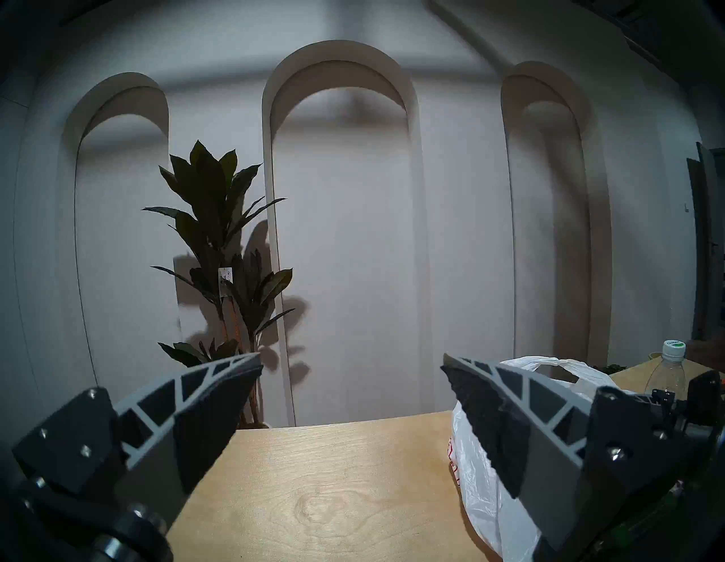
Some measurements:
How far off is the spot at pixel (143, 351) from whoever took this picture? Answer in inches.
58.4 in
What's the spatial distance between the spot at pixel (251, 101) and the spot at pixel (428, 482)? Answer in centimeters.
161.2 cm
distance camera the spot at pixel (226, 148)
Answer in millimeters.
1276 mm
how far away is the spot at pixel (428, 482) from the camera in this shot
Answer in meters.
0.339 m
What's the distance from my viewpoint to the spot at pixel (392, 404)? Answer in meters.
1.662 m
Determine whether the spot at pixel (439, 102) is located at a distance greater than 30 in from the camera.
yes
